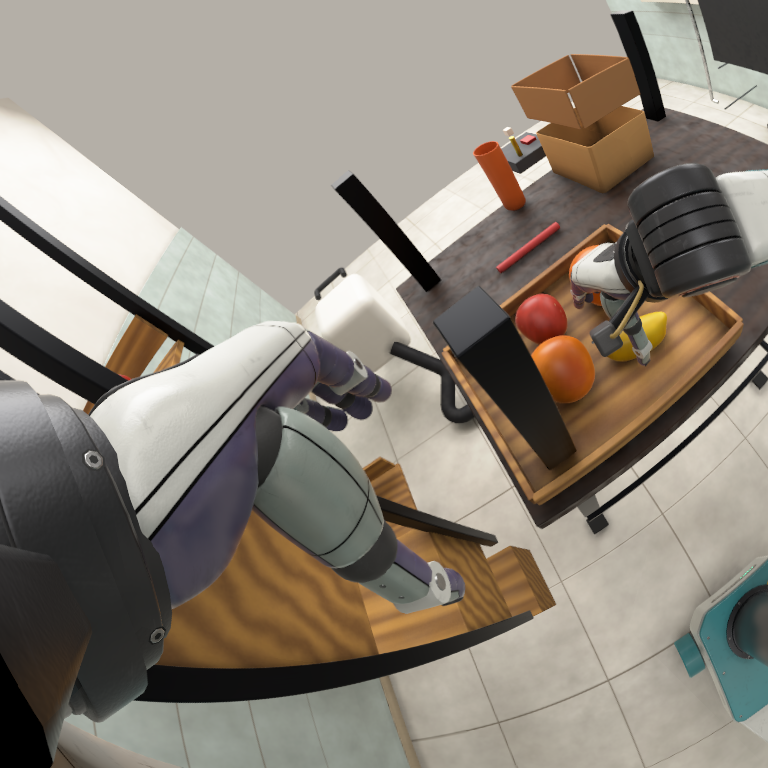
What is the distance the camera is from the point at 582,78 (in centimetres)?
52.0

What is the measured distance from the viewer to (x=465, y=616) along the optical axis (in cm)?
35.5

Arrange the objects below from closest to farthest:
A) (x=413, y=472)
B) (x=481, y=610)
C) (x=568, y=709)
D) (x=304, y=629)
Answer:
(x=304, y=629) → (x=481, y=610) → (x=568, y=709) → (x=413, y=472)

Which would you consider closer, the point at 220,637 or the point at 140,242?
the point at 220,637

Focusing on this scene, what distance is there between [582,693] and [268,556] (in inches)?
47.79

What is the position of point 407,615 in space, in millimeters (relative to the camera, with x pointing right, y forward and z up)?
(30, 388, -292)

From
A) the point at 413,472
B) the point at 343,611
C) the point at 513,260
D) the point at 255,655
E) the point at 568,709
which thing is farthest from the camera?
the point at 413,472

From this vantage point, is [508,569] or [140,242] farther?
[140,242]

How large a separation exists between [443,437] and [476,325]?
1.340 metres

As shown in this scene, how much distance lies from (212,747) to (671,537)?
1.418 m

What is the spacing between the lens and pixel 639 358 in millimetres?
318

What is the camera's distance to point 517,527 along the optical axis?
3.763 feet

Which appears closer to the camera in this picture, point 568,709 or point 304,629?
point 304,629

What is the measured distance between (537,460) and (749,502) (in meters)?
1.011

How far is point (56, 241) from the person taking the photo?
472 millimetres

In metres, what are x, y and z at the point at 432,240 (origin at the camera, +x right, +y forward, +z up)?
(0.327, 2.272, 0.967)

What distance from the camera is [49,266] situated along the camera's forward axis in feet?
3.070

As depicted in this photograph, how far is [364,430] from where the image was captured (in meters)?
1.831

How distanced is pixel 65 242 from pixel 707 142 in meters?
2.244

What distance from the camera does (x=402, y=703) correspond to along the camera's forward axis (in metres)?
1.005

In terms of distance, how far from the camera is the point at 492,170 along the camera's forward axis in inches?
24.98

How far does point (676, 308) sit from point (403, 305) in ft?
5.916

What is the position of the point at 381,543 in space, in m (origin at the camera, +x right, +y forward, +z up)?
(-0.001, 0.095, -0.045)
